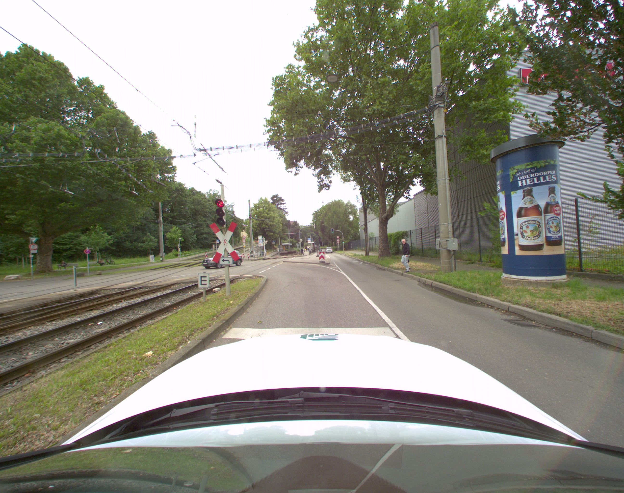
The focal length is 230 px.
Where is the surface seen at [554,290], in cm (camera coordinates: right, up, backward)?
(602, -113, -589)

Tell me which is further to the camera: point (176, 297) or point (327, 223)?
point (327, 223)

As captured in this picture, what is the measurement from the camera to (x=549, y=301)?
504 centimetres

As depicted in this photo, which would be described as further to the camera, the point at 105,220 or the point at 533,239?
the point at 105,220

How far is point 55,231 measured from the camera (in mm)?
26416

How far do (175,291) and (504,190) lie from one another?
12309 mm

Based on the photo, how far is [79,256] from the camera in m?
44.5

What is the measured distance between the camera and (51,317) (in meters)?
6.63

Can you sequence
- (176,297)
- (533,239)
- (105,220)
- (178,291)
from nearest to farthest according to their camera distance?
(533,239) < (176,297) < (178,291) < (105,220)

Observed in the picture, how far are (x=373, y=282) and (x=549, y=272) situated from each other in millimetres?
5387

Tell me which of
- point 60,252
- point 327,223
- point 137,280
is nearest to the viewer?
point 137,280

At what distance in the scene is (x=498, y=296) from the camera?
239 inches

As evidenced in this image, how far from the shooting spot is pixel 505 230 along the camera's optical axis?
6.99m

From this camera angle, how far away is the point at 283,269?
56.1 ft

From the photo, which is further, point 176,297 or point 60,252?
point 60,252

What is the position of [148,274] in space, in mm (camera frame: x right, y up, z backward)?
(-14836, -2532, -20660)

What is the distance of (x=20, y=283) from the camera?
62.5 feet

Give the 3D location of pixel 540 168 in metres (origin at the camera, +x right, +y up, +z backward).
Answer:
(6.08, 2.06, -6.34)

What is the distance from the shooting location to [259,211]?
188 feet

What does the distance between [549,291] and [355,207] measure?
236ft

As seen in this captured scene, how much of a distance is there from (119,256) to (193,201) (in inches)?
911

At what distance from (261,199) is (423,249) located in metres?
47.4

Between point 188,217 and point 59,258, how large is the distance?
1294 inches
